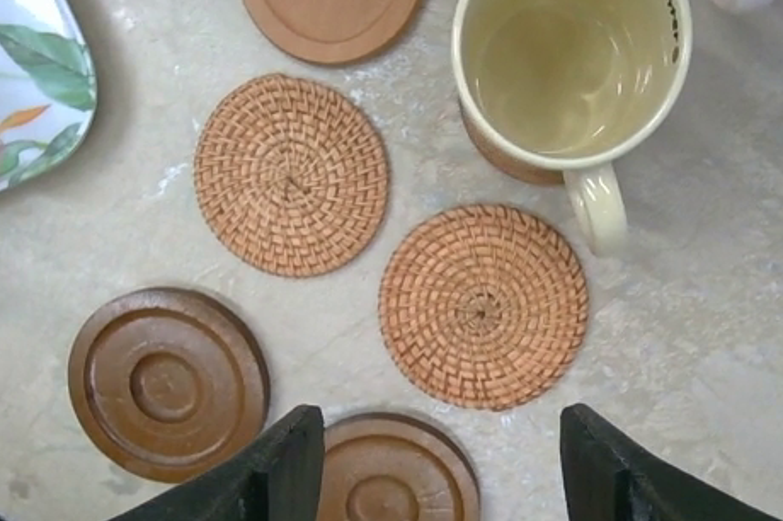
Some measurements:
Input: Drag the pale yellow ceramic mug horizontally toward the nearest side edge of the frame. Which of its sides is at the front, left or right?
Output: right
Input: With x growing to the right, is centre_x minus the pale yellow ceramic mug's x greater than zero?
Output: no
